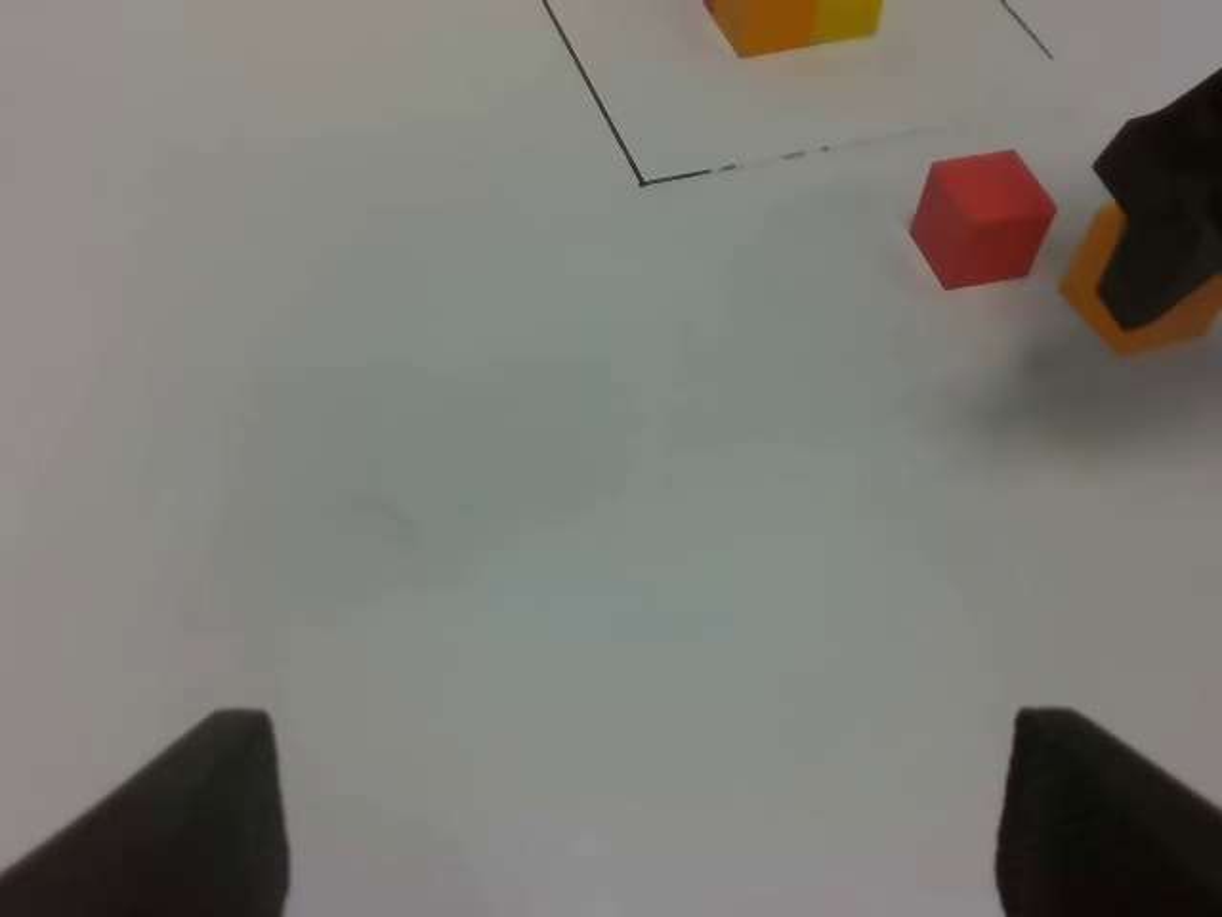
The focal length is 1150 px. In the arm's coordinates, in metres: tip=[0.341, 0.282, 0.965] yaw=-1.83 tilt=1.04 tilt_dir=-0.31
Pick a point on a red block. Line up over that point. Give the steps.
Red block: pixel (986, 214)
Going straight down, the gripper lands: below the picture
Error right in the picture ~ 0.164 m
Error up in the picture ~ 0.310 m
Picture right, in the arm's axes = (cos(yaw), sin(yaw)) = (cos(-1.83), sin(-1.83)) = (-0.256, -0.967)
Picture up, in the arm's axes = (-sin(yaw), cos(yaw)) = (0.967, -0.256)
Move = error right * picture right + error up * picture up = 0.164 * (-0.256, -0.967) + 0.310 * (0.967, -0.256) = (0.258, -0.238) m
New position = tip + move = (0.341, 0.282) + (0.258, -0.238) = (0.599, 0.044) m
Distance to move = sqrt(0.258**2 + (-0.238)**2) = 0.351 m
Lined up already (within 0.02 m)? 0.351 >= 0.02, so no
